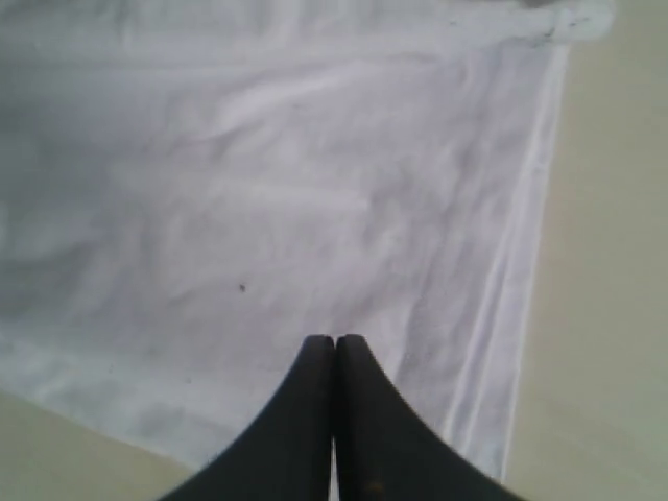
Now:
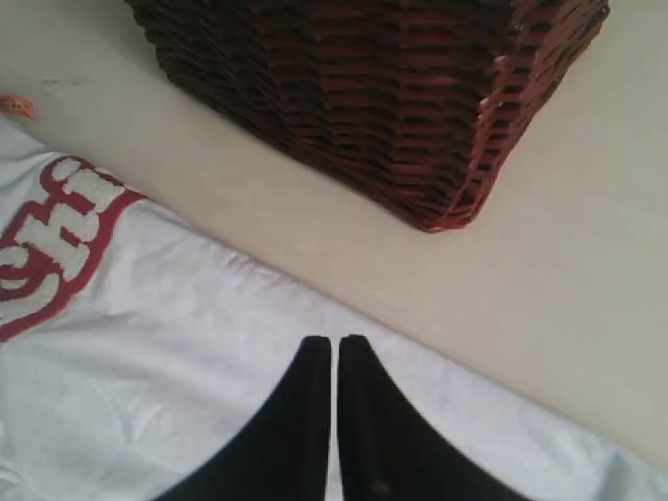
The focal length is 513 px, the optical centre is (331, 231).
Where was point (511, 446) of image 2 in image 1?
[359, 257]
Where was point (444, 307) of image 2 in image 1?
[263, 81]
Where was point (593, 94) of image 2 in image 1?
out of view
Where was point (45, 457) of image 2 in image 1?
out of view
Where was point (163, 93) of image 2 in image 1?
out of view
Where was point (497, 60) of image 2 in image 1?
out of view
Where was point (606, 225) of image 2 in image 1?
out of view
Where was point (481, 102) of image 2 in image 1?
out of view
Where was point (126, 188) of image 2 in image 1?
out of view
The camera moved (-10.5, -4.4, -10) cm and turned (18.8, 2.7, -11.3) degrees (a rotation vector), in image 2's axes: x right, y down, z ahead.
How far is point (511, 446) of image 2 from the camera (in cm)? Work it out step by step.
Match in image 1: (359, 257)
Lens distortion: small
Without the rotation = (359, 257) rotated by (-18.8, -2.7, 11.3) degrees = (312, 437)
Disparity in x = 312 - 511 = -199 px
Pixels from centre = 312 - 331 = -19 px
Depth = (focal length * move right - pixels from centre * move ahead) / disparity = (513 * (-10.5) - (-19) * (-10)) / (-199) = (-5386.5 - 190) / (-199) = -5576.5 / (-199) = 28.0 cm
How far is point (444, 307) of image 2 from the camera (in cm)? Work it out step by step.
Match in image 1: (263, 81)
Lens distortion: small
Without the rotation = (263, 81) rotated by (-18.8, -2.7, 11.3) degrees = (255, 240)
Disparity in x = 255 - 444 = -189 px
Pixels from centre = 255 - 331 = -76 px
Depth = (focal length * move right - pixels from centre * move ahead) / disparity = (513 * (-10.5) - (-76) * (-10)) / (-189) = (-5386.5 - 760) / (-189) = -6146.5 / (-189) = 32.5 cm
